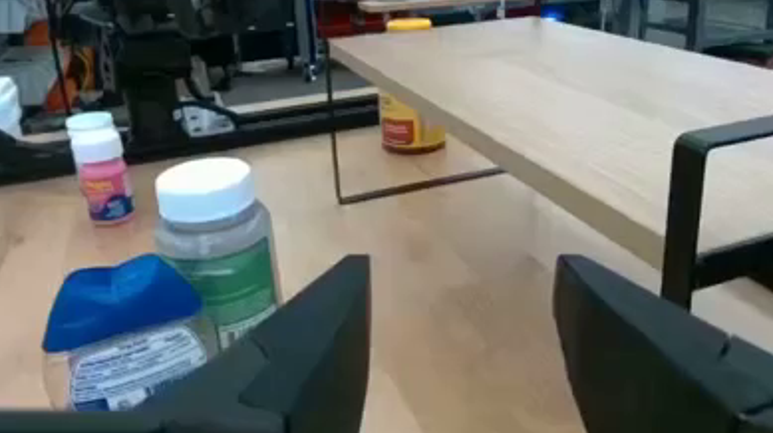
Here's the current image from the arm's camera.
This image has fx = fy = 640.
Input: A list sorted from nearest to farthest from the camera puts the pink bottle at (x=94, y=145) before the label at (x=122, y=370). Is that order wrong or correct?
Output: Wrong
Input: To keep the label at (x=122, y=370) in the shot while discarding one half, left or right, which half goes?
Output: Right
Input: Would cropping away the right half of this picture keep the pink bottle at (x=94, y=145) in view?
Output: Yes
Input: Pulled directly away from the camera, would the pink bottle at (x=94, y=145) lead the way ahead of the label at (x=122, y=370)?
Output: Yes
